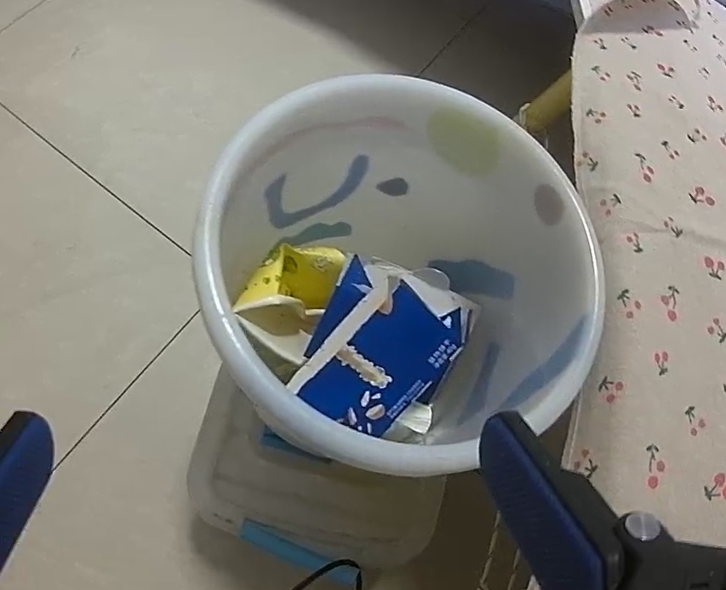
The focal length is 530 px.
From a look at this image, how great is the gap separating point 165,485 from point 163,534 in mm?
47

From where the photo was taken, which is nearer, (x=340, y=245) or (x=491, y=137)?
(x=491, y=137)

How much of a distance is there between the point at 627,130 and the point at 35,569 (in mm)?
584

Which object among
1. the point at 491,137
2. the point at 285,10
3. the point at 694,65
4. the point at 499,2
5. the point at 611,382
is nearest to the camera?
the point at 611,382

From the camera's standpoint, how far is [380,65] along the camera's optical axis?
26.72 inches

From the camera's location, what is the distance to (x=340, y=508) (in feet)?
1.126

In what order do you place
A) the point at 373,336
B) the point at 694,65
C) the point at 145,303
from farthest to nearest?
the point at 145,303
the point at 694,65
the point at 373,336

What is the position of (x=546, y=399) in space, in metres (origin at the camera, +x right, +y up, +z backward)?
(0.077, -0.043, -0.204)

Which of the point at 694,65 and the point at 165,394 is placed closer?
the point at 694,65

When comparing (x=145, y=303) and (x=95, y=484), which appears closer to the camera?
(x=95, y=484)

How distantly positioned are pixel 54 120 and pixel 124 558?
0.528 metres

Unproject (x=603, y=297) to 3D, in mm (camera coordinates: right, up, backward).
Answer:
(113, -2, -226)

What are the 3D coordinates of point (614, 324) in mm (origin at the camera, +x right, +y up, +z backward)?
(115, -14, -218)

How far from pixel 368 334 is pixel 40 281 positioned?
397 mm

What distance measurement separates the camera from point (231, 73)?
0.629m

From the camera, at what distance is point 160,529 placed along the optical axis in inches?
16.42

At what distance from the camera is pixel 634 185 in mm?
249

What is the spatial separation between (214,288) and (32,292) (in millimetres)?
406

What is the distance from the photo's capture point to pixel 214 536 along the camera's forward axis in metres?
0.425

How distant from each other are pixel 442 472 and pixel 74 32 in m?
0.774

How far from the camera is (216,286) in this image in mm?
189

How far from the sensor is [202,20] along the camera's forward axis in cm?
66.5

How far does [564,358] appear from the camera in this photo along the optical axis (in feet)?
0.734
